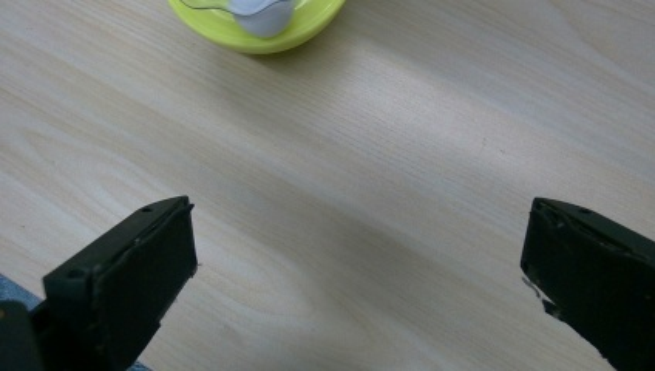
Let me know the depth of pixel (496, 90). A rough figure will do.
About 17 cm.
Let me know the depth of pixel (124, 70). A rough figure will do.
About 18 cm.
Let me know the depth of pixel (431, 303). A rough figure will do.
About 15 cm.
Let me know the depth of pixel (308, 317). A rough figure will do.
About 16 cm.
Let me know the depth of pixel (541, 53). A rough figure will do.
About 17 cm.
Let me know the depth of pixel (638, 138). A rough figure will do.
About 16 cm.
